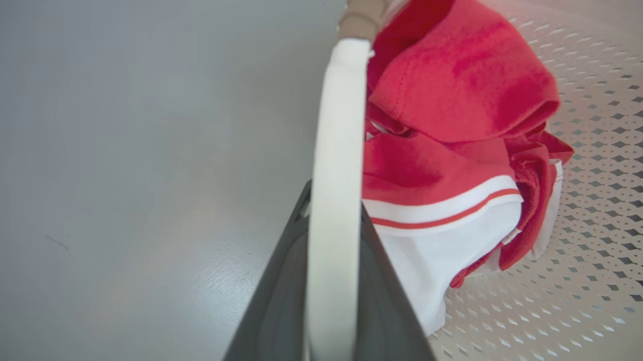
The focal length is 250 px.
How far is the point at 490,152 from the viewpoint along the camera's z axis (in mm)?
142
